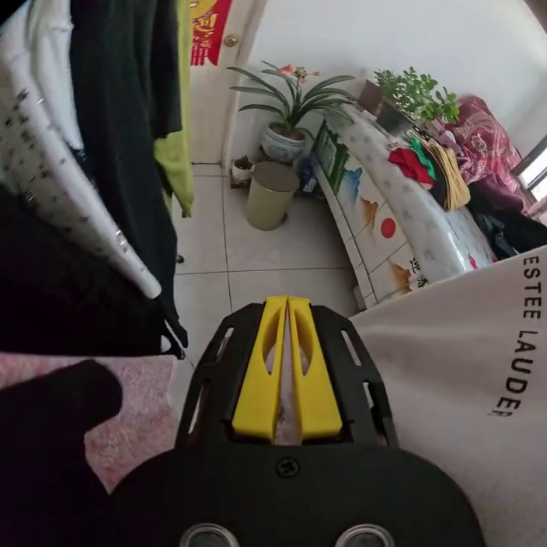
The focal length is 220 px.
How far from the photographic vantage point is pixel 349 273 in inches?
48.60

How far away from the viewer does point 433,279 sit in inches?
22.25

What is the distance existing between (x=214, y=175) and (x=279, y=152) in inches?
20.21

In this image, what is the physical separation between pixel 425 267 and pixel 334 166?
73.0 centimetres

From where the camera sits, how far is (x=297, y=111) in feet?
3.072

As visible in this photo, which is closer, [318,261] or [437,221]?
[437,221]

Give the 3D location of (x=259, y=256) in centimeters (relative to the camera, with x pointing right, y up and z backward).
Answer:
(-7.7, 9.4, -116.1)

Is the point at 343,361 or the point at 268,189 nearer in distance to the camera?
the point at 343,361

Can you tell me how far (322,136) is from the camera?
112.2 centimetres

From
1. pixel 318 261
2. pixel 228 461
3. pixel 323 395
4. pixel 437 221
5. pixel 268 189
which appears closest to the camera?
pixel 228 461

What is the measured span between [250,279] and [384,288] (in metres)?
0.630

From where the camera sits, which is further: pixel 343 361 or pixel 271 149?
pixel 271 149

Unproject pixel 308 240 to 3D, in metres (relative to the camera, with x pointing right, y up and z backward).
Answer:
(0.208, 0.199, -1.285)

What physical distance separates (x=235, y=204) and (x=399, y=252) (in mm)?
956

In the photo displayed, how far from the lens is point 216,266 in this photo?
42.64 inches

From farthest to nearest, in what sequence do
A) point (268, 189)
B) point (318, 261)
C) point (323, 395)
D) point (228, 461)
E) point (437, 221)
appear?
point (318, 261) → point (268, 189) → point (437, 221) → point (323, 395) → point (228, 461)

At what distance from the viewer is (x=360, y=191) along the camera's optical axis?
2.907ft

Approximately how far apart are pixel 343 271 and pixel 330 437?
1242mm

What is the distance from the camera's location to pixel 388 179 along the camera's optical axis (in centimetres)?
72.1

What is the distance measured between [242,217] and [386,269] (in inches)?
33.17

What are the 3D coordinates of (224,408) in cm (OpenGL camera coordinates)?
(-1.7, -4.3, -6.1)

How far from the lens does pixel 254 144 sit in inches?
47.87

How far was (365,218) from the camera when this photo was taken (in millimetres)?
872
